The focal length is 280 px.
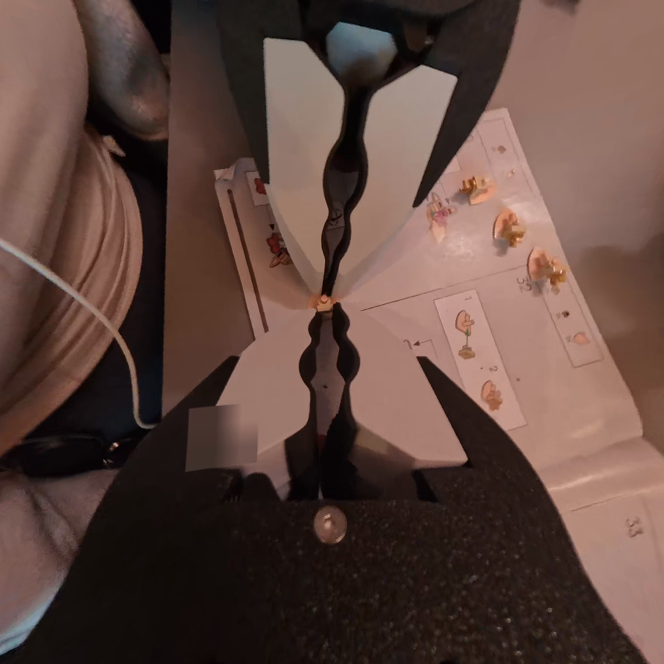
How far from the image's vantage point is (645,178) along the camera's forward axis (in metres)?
0.164

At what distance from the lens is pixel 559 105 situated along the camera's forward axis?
0.170 meters

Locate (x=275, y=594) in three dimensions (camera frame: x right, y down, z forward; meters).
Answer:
(-0.008, 0.039, 0.041)

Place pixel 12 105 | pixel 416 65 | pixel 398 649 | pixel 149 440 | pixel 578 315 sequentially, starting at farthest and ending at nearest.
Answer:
pixel 578 315, pixel 12 105, pixel 416 65, pixel 149 440, pixel 398 649

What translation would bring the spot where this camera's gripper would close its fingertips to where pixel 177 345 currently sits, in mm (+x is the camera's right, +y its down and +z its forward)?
(-78, 17, 1)

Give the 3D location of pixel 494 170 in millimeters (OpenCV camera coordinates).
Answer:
(95, -94, 163)

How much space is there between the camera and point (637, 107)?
0.171m

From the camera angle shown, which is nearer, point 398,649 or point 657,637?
point 398,649

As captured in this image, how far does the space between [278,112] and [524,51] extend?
190 mm

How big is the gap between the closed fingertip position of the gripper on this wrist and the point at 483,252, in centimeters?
9.3

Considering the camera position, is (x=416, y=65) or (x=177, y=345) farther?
(x=177, y=345)

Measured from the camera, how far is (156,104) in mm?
189

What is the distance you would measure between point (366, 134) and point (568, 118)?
0.160 meters

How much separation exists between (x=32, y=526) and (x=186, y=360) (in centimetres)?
12.5

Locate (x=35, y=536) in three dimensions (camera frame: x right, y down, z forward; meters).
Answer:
(-0.159, 0.110, 0.149)

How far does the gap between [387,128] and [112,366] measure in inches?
8.24

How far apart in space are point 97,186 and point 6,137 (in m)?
0.055

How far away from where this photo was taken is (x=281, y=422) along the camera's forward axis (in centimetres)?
7.2

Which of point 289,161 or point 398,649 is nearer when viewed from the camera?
point 398,649

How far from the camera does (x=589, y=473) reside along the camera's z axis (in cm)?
13.8

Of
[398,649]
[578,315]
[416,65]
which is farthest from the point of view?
[578,315]

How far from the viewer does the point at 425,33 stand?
0.086m

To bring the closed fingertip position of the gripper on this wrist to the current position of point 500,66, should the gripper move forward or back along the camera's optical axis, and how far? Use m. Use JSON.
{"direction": "back", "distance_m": 0.054}

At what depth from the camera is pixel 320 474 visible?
0.135 m

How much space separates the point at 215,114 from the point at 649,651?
0.349m

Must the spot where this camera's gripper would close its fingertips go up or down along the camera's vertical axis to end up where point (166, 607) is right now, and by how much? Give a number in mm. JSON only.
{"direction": "down", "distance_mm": 50}

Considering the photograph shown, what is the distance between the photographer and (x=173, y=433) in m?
0.069
